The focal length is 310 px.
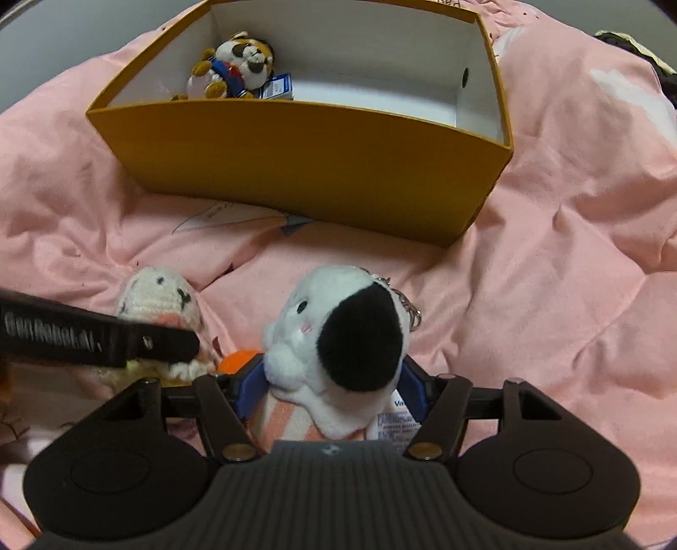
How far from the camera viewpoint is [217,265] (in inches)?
8.66

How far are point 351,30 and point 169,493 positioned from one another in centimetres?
39.5

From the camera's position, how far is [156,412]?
2.56 inches

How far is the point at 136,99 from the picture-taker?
8.05 inches

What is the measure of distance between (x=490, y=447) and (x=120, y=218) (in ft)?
1.037

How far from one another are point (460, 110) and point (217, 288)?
0.934ft

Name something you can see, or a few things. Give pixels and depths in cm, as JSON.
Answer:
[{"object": "box", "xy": [296, 161], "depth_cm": 18.6}, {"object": "blanket", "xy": [550, 254], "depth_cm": 15.8}, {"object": "panda plush", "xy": [339, 330], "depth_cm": 10.2}]

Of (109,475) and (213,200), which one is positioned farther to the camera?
(213,200)

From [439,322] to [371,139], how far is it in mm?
109

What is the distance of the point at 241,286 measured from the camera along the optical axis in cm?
21.5

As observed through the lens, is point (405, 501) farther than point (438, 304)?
No

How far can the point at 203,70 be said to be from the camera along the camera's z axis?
0.765 feet

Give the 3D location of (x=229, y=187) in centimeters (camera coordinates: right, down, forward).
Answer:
(-7.9, -7.6, 22.8)

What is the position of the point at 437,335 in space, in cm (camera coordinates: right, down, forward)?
(6.0, 2.8, 16.8)

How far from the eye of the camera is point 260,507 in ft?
0.133

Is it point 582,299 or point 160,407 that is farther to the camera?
point 582,299

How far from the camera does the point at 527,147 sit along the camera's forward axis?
194mm

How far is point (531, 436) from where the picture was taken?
0.054 m
